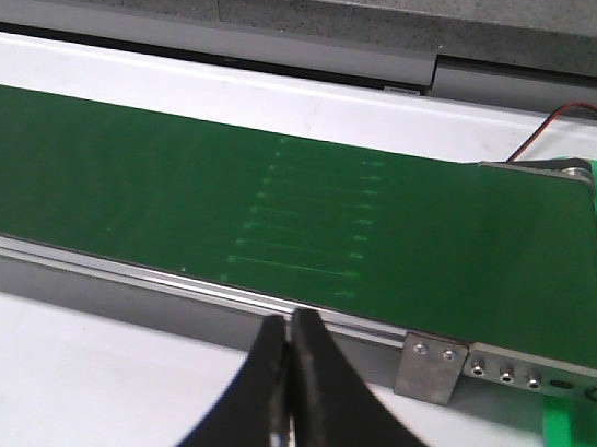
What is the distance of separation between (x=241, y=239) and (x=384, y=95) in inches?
11.83

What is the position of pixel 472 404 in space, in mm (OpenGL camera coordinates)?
(109, -113, -345)

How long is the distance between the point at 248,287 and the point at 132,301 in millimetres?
96

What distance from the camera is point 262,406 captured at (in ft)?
0.257

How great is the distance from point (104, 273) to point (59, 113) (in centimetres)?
16.5

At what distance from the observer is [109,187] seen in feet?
1.210

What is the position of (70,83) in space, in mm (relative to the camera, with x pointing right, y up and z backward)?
(-248, 152, -579)

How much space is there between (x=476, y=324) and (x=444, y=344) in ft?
0.072

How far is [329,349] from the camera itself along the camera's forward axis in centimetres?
9.6

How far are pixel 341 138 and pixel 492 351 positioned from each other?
28.3 centimetres

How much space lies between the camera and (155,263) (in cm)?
32.6

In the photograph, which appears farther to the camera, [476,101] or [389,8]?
[476,101]

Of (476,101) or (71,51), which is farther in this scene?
(71,51)

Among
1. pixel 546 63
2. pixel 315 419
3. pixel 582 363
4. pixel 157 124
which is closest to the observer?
pixel 315 419

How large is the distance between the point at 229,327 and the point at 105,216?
0.108 meters

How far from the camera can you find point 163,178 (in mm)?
375

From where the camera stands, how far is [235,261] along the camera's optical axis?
0.328m

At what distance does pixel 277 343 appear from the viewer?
0.319 feet

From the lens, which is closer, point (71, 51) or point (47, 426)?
point (47, 426)

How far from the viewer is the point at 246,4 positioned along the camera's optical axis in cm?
52.8

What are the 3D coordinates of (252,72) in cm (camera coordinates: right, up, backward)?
(-5.2, 16.9, -59.6)

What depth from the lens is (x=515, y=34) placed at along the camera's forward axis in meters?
0.487

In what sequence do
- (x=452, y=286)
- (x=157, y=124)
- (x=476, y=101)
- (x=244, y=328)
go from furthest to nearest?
(x=476, y=101), (x=157, y=124), (x=244, y=328), (x=452, y=286)
